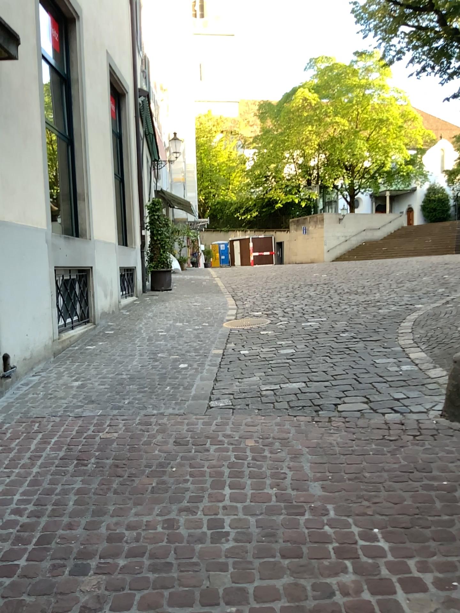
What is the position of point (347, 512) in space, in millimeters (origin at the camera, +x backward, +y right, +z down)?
(-2404, 561, 1008)

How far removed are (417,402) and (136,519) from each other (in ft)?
8.02

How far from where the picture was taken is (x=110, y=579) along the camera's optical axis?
201cm

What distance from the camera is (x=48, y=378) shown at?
464 cm

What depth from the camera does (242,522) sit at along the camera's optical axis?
236 centimetres

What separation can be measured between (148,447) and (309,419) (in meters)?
1.16

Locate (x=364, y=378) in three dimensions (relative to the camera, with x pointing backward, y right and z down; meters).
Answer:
(-4.43, 1.18, 0.69)

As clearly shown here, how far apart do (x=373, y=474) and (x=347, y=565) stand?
0.80 m

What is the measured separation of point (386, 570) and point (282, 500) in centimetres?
64

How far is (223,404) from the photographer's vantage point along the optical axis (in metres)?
4.05

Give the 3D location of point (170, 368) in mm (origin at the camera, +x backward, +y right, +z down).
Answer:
(-4922, -571, 669)

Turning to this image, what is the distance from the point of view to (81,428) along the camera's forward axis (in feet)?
11.7

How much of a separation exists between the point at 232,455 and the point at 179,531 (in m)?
0.82

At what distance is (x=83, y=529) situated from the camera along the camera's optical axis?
236cm

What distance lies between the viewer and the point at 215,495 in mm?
2609

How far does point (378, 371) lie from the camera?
456 centimetres

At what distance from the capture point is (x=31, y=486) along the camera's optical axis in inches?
110
